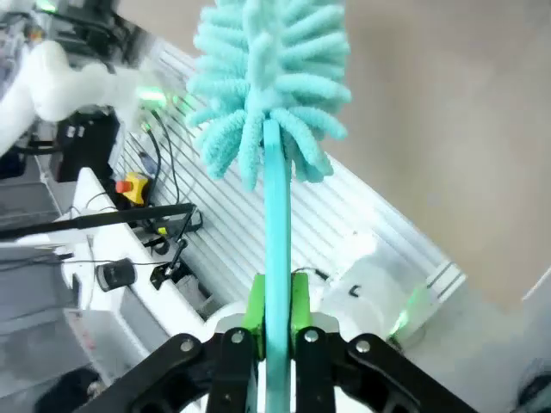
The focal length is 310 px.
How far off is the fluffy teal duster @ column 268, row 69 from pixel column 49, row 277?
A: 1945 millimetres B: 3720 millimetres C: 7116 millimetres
B
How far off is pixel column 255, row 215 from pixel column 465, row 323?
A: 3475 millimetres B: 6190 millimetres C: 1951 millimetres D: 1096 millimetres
D
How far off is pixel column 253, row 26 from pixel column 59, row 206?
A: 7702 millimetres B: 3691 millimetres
B
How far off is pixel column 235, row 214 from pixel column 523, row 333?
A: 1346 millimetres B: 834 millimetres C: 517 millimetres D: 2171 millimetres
A
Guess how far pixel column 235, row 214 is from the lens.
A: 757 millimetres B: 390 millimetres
A
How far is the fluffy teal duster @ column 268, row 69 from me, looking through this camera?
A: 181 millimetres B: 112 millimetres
B
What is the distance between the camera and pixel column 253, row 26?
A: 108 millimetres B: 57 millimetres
A
